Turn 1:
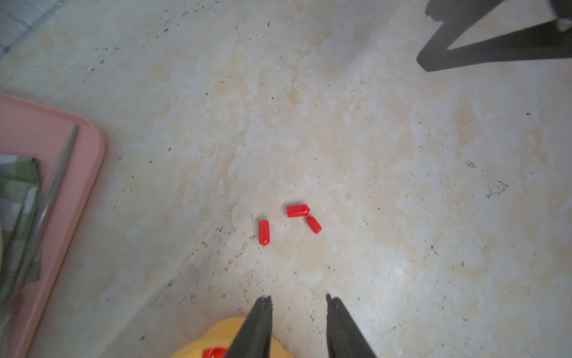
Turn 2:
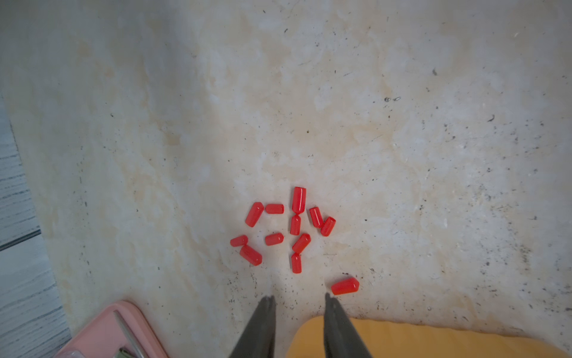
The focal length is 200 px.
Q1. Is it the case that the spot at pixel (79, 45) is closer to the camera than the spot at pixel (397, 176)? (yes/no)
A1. No

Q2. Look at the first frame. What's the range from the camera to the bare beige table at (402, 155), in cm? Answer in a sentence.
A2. That's 22.3 centimeters.

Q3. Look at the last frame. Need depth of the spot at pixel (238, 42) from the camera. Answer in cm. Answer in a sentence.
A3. Its depth is about 18.9 centimeters.

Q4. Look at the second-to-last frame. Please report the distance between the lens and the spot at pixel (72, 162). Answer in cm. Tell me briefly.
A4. Estimated at 19.9 centimeters.

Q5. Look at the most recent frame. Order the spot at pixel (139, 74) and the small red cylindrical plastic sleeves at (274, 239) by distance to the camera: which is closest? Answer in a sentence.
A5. It's the small red cylindrical plastic sleeves at (274, 239).

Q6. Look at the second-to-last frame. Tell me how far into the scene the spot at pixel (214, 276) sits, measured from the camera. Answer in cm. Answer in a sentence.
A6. I'd say 19.5 centimeters.

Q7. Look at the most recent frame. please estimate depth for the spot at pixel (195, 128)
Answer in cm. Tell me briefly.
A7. About 20.9 centimeters from the camera.

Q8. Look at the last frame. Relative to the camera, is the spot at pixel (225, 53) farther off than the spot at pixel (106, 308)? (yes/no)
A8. No

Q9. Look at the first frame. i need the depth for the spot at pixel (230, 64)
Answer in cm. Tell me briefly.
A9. 23.0 centimeters, roughly.

